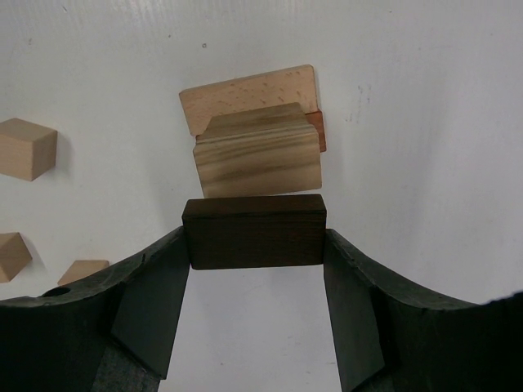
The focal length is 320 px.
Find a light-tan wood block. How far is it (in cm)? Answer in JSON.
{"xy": [28, 143], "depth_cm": 20.7}
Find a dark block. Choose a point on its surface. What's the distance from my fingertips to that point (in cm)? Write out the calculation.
Where the fingertips would meet: at (256, 234), depth ~ 14.9 cm
Dark block: at (267, 230), depth ~ 13.3 cm
Forward = object depth - fingertip depth = 13.3 - 14.9 = -1.6 cm
Right of the fingertips ~ 0.5 cm
Down from the fingertips ~ -0.3 cm
Total distance = sqrt(forward**2 + right**2 + down**2) = sqrt((-1.6)**2 + 0.5**2 + (-0.3)**2) = 1.7 cm
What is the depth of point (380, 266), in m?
0.097
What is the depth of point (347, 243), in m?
0.118
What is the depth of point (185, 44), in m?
0.210
